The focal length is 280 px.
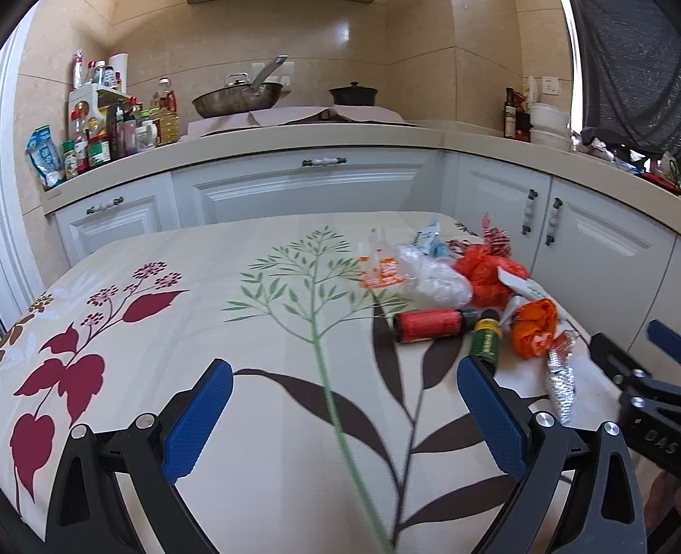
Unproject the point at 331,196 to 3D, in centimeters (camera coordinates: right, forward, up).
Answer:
(-2.4, 75.0, 22.3)

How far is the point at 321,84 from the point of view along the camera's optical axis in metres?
1.052

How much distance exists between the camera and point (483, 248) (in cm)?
25.5

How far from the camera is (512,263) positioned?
0.240 meters

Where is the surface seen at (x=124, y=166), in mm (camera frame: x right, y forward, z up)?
(-523, 483, 270)

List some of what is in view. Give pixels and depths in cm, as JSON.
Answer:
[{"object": "beige counter", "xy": [294, 137], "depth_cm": 62.6}, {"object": "green bottle", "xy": [485, 342], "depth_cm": 17.4}, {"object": "silver foil wrapper", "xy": [560, 383], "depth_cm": 14.9}, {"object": "wok", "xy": [236, 99], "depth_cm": 68.3}, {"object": "red bottle", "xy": [428, 324], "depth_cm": 20.1}, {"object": "floral tablecloth", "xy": [158, 269], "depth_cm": 33.8}]

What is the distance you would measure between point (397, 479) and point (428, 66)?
1267 mm

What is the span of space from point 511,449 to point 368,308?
0.640 ft

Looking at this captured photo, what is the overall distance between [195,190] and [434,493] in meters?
0.727

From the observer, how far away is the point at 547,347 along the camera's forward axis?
166 mm

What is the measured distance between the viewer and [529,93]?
2.551ft

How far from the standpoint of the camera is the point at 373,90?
88.5cm

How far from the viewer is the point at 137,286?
0.973ft

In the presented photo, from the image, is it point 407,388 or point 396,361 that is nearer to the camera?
point 407,388

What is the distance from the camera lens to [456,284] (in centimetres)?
22.8

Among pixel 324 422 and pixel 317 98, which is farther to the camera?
pixel 317 98

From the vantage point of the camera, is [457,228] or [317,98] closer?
[457,228]

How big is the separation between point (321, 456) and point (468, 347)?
141mm
